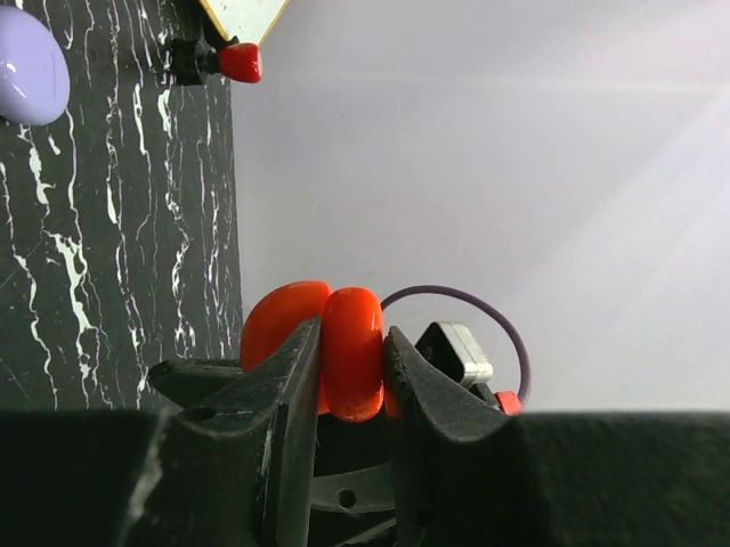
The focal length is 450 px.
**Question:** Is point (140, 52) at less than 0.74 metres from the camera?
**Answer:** yes

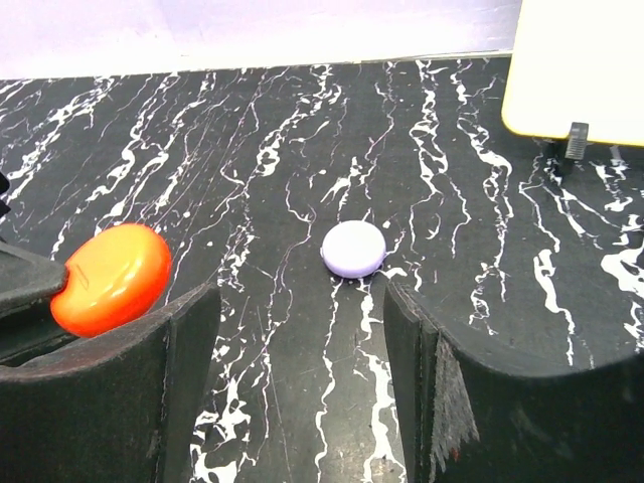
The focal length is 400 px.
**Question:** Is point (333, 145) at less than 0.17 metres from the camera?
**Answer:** no

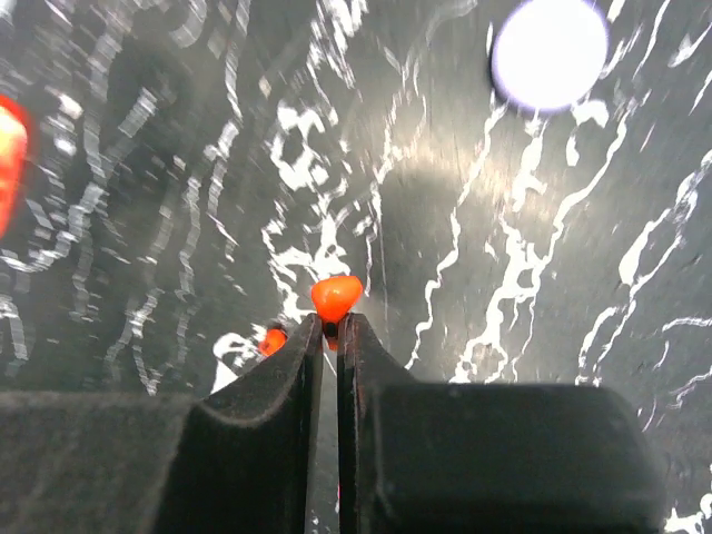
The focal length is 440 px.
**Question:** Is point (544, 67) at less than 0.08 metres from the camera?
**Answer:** no

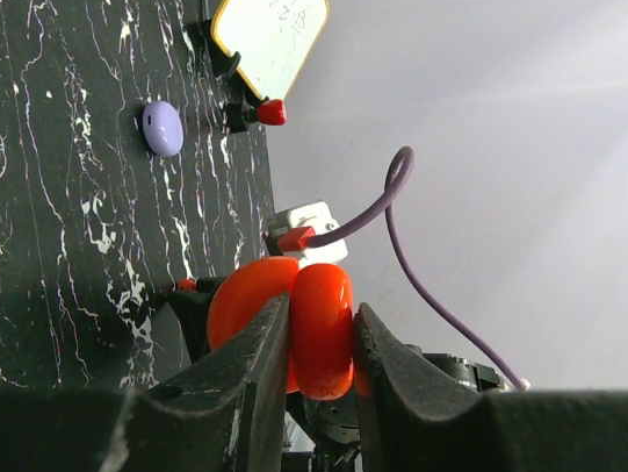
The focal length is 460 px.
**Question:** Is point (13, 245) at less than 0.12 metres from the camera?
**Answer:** no

